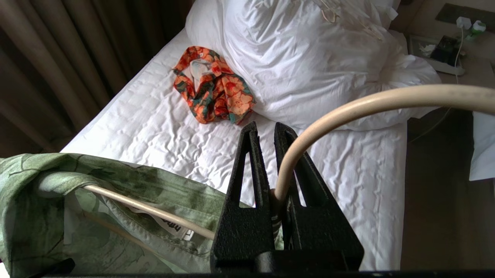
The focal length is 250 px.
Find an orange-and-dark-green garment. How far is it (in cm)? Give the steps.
Pixel: (212, 92)
Edges: (189, 109), (231, 69)
Size in the image = √((231 − 189)² + (109 − 69)²) = 58 px
Physical size ≈ 23.5 cm
Depth = focal length × physical size ÷ size in the image = 250 × 23.5 ÷ 58 = 101.3 cm
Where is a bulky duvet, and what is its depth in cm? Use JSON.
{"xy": [309, 58], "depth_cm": 86.0}
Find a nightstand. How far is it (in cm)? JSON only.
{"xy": [477, 64], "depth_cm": 146.1}
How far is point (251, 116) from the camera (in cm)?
102.7
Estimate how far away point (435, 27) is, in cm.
144.4
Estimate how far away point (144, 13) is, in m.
1.782
